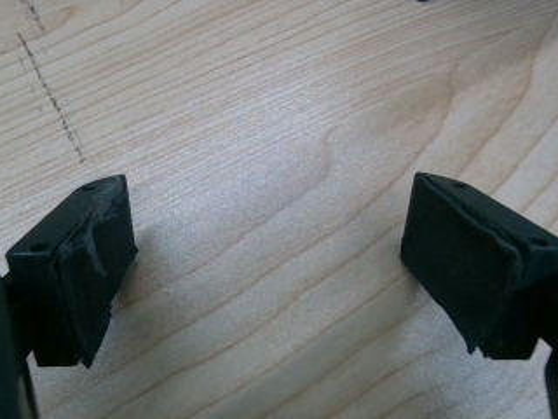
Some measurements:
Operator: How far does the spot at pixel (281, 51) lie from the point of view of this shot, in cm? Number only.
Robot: 13.6
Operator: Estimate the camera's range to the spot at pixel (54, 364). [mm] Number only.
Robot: 65
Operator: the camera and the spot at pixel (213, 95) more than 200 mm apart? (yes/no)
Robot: No
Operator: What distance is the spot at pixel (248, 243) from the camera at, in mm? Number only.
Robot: 104
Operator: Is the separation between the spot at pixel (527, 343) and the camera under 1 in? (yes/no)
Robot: No
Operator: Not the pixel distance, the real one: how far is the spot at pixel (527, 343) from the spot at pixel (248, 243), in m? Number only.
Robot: 0.064
